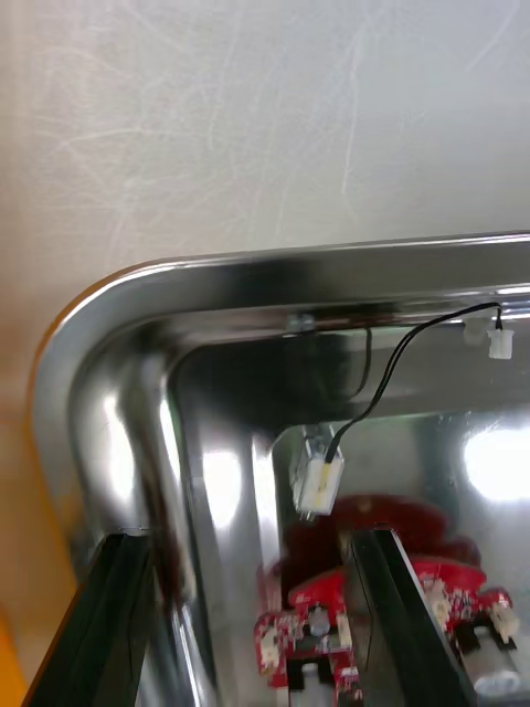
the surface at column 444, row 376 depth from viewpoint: 0.133 meters
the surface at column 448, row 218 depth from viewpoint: 0.119 meters
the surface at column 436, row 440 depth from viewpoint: 0.141 meters
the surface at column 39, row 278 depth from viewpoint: 0.122 meters
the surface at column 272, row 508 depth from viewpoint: 0.147 meters
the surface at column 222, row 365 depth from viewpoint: 0.129 meters
